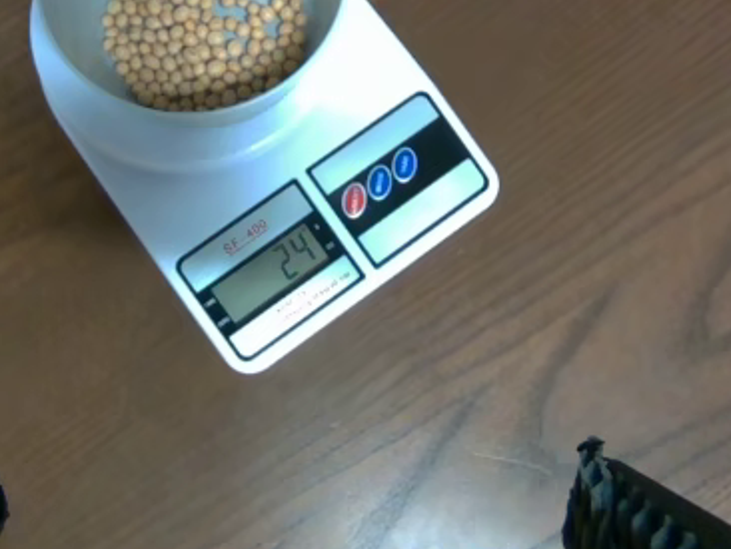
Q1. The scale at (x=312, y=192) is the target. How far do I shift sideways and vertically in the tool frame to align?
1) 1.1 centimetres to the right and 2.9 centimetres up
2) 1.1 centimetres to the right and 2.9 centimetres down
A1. 2)

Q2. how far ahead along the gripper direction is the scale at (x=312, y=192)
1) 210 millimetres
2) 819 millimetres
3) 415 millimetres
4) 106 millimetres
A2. 1)

